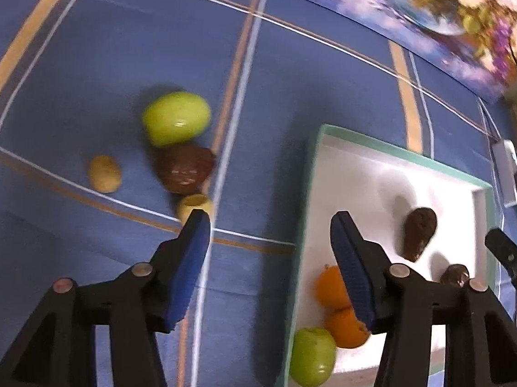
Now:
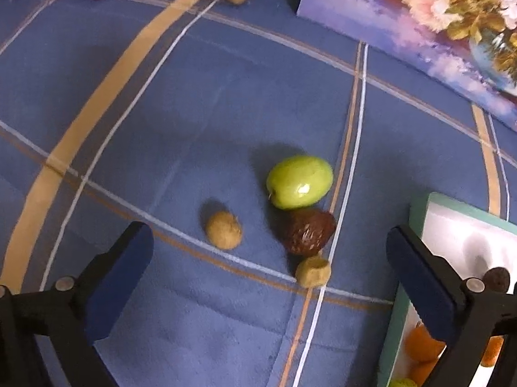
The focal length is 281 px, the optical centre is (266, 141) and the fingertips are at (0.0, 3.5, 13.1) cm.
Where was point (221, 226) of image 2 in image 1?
[98, 168]
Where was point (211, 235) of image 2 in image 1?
[91, 179]
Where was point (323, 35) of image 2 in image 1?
out of view
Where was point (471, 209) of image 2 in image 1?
[385, 145]
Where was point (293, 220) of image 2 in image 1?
[169, 158]
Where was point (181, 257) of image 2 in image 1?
[70, 206]
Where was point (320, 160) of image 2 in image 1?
[197, 96]
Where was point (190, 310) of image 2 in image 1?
[82, 257]
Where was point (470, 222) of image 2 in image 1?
[384, 159]
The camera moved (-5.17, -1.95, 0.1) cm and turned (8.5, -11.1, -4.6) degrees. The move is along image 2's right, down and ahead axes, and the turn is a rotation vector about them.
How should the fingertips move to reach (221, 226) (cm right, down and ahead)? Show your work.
Match in image 1: (98, 168)
Lens distortion: too large to triangulate
Estimated depth ~ 17.7 cm
Right of the camera ~ -3.0 cm
Down from the camera ~ 5.6 cm
Offset = (right, down, depth) - fingertips = (-3.0, 5.6, 17.7) - (0.0, 3.5, 13.1) = (-3.0, 2.1, 4.6) cm
If I closed now, would that point be between the fingertips? no
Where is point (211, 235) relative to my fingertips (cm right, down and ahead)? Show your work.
Match in image 1: (91, 179)
Lens distortion: too large to triangulate
Estimated depth ~ 17.8 cm
Right of the camera ~ -3.7 cm
Down from the camera ~ 6.3 cm
Offset = (right, down, depth) - fingertips = (-3.7, 6.3, 17.8) - (0.0, 3.5, 13.1) = (-3.7, 2.8, 4.7) cm
If I closed now, would that point be between the fingertips? no
